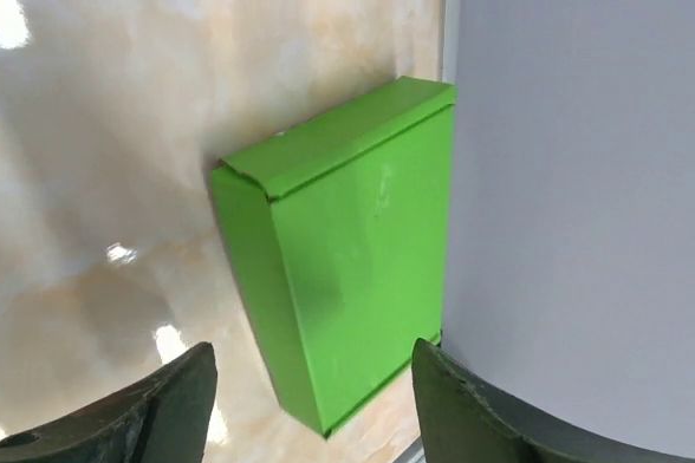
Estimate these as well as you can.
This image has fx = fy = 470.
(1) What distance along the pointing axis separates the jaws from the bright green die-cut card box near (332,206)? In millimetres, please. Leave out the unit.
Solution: 28
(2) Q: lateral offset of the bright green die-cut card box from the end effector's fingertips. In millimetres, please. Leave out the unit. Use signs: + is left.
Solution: -6
